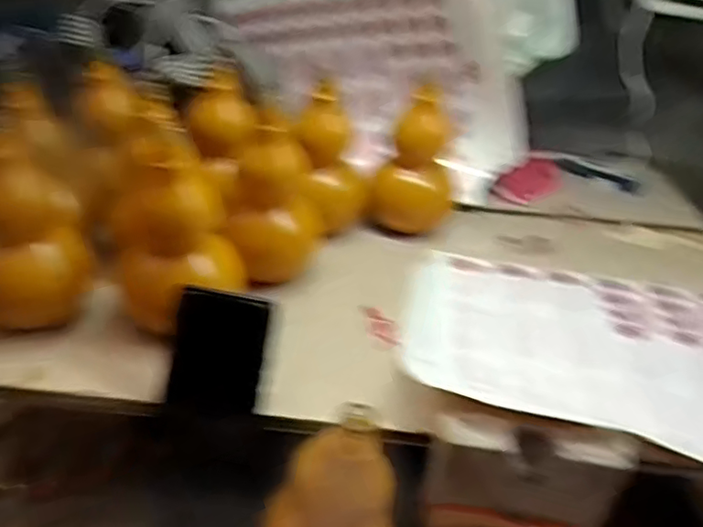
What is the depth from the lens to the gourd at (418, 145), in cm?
65.4
